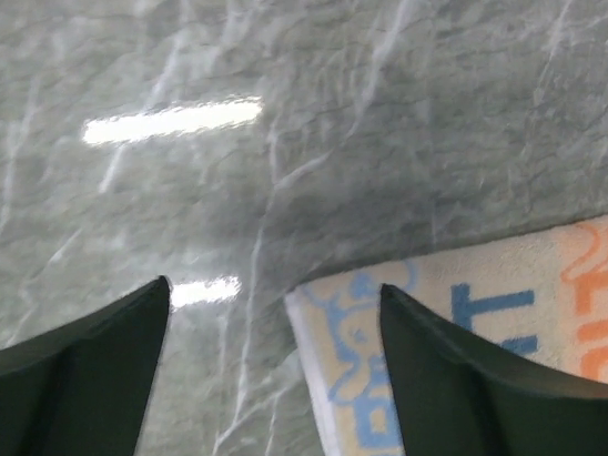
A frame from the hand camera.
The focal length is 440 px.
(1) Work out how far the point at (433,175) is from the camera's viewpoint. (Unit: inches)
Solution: 8.3 in
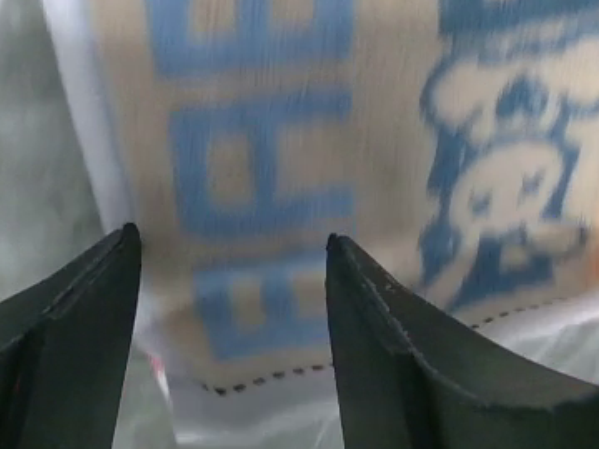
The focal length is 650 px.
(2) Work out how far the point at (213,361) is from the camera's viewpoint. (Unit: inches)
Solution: 7.3 in
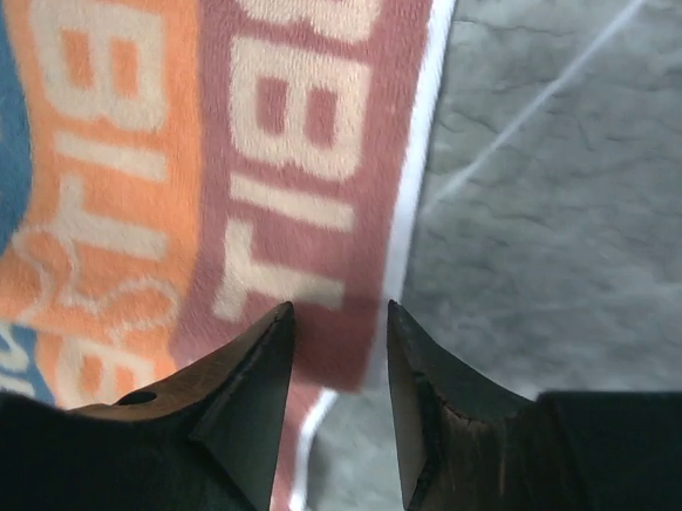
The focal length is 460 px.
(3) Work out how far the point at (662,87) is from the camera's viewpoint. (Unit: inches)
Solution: 4.5 in
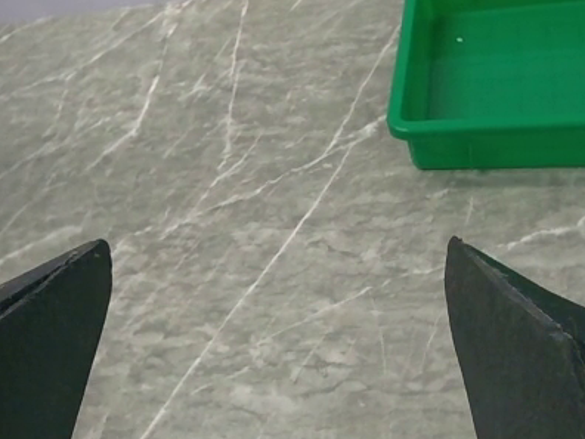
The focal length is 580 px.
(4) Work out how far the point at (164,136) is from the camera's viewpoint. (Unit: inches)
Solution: 24.2 in
